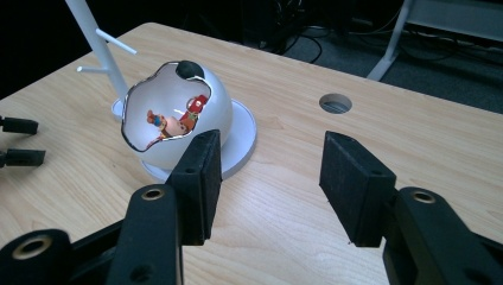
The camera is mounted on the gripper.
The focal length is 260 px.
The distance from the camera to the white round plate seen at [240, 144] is 34 centimeters.
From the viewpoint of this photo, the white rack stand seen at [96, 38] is 34 centimeters away.
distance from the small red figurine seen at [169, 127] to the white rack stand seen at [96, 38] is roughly 16 centimeters
